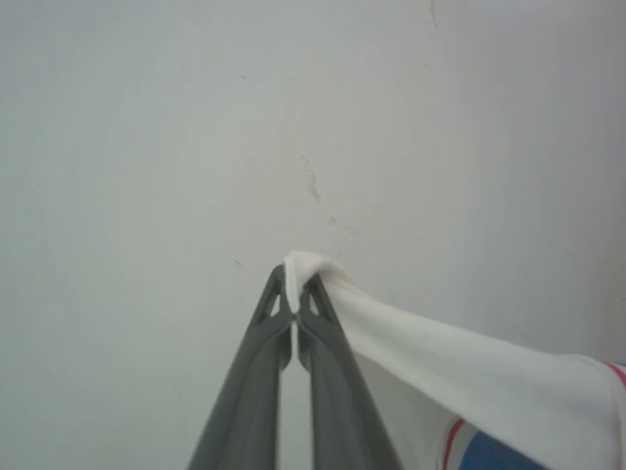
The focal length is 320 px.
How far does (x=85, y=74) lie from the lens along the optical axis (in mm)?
451

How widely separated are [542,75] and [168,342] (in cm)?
89.8

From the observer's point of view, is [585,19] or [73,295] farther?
[585,19]

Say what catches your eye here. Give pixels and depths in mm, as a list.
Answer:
- pale wall (84, 130): 458 mm

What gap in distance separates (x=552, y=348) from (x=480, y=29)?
0.717 metres

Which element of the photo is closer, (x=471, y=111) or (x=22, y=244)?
(x=22, y=244)

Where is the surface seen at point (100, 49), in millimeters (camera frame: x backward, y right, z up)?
(-454, -307, 267)

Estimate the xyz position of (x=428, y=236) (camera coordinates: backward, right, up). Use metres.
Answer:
(-0.631, 0.226, -0.004)

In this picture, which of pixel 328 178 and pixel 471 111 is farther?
pixel 471 111

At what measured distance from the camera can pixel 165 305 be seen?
506mm

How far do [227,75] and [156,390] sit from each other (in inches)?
20.60

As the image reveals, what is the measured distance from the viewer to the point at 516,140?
670mm

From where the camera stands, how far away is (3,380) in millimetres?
450

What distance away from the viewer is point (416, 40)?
23.28 inches

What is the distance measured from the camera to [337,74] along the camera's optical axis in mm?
556

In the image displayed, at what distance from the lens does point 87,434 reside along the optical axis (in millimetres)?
486

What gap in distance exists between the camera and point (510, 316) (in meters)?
0.699

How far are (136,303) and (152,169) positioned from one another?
21.1cm
